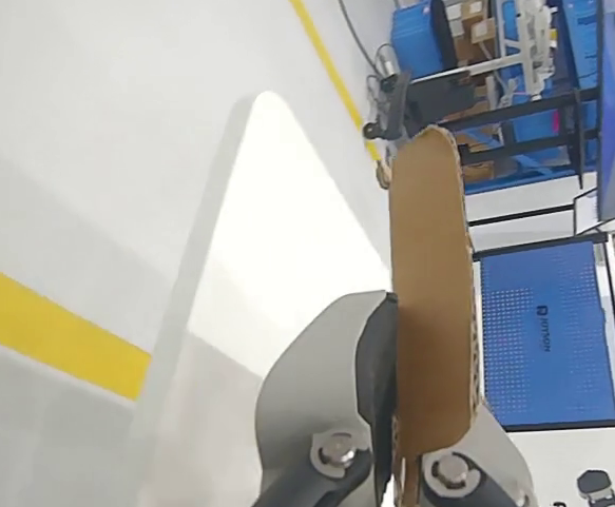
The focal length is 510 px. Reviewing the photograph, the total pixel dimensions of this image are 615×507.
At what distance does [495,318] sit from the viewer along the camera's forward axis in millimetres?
3864

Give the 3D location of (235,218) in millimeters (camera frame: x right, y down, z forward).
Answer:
(-37, -17, 280)

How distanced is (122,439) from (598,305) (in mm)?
3557

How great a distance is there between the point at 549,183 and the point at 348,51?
1.882 meters

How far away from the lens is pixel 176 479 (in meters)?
0.206

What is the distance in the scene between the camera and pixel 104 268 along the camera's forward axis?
0.983 metres

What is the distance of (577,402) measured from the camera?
3.159 meters

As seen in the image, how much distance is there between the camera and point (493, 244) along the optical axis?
164.64 inches

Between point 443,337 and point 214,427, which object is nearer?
point 443,337

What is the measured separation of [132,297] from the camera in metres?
1.020

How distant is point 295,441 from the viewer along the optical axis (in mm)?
96

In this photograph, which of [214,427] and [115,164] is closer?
[214,427]

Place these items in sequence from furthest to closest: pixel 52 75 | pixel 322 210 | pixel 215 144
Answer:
pixel 215 144 → pixel 52 75 → pixel 322 210

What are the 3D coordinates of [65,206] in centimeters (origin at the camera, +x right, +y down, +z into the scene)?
(-40.1, -7.5, 94.2)

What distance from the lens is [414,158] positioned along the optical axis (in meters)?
0.131

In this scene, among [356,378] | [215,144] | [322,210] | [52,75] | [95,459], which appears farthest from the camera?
[215,144]

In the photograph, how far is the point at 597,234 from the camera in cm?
366.4

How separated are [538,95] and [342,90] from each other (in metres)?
1.163

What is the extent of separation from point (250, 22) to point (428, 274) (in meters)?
1.675

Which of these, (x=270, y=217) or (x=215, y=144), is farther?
(x=215, y=144)

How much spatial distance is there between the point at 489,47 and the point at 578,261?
1.739m

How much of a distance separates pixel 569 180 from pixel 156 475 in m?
3.547

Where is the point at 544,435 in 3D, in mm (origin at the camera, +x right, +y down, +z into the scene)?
(1636, 1251, 3169)
